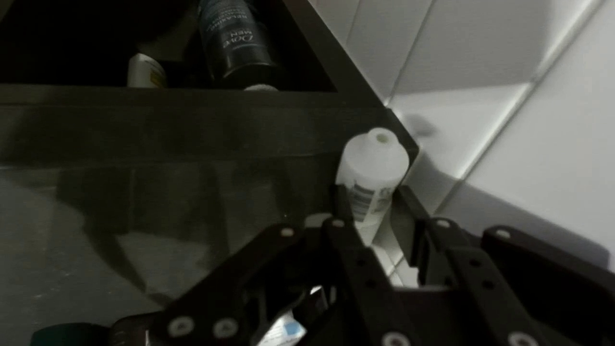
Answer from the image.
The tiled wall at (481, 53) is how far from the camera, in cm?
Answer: Roughly 15.2 cm
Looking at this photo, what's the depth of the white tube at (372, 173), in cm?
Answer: Roughly 15.3 cm
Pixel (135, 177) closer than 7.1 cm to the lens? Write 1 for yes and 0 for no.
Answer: 0
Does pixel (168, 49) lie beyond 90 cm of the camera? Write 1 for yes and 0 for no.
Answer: 0
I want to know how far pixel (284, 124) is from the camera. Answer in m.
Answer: Roughly 0.179 m
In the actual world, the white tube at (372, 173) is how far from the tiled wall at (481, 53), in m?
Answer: Roughly 0.070 m
